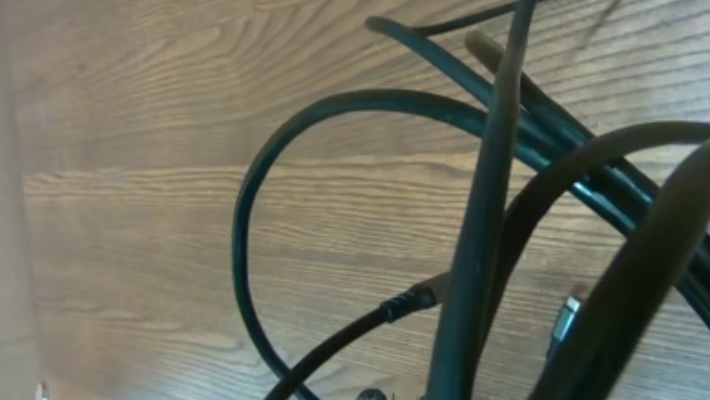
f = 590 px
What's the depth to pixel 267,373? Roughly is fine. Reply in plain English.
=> It's roughly 21 inches from the lens.
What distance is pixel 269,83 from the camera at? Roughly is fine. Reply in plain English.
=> Looks like 20 inches.
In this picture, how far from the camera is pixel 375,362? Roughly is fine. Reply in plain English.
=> Looks like 18 inches.
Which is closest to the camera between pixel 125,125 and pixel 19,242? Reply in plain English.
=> Pixel 125,125 is in front.
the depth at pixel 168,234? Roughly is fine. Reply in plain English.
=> Pixel 168,234 sits about 25 inches away.
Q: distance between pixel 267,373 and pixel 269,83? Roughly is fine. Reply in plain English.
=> ~10 inches
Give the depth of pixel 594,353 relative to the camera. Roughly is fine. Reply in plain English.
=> It's roughly 2 inches from the lens.
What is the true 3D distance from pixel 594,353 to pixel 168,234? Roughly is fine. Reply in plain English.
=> roughly 24 inches
